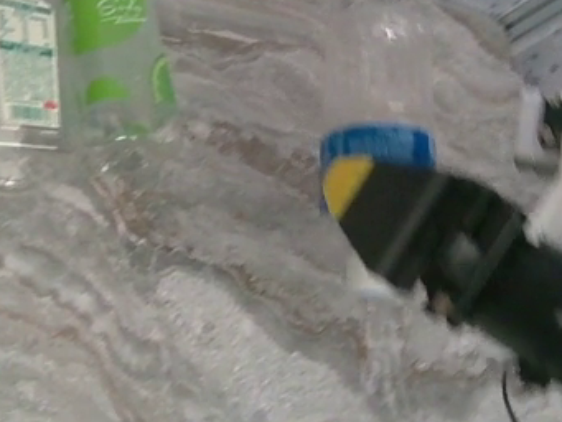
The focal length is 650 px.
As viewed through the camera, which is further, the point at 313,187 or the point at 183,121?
the point at 313,187

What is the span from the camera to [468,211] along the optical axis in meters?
0.29

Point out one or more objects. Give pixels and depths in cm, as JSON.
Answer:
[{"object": "white label", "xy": [14, 78], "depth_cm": 30.0}, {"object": "green label", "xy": [121, 51], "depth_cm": 34.9}]

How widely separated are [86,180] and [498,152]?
0.46 m

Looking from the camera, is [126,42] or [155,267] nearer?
[126,42]

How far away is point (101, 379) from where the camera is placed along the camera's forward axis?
0.34 metres

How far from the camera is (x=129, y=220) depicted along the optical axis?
1.259ft

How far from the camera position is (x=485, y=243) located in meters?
0.29

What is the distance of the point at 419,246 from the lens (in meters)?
0.29

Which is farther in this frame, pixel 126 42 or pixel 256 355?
pixel 256 355

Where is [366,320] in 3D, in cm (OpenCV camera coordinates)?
(6.2, 7.9, 47.7)

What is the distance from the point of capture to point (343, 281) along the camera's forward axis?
475 mm

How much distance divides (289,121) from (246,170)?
0.07 metres

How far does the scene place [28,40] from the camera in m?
0.31

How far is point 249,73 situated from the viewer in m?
0.49

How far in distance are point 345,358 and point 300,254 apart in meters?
0.08

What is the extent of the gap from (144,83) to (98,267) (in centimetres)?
10.5

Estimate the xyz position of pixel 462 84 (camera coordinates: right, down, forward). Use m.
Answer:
(0.194, -0.135, 0.684)
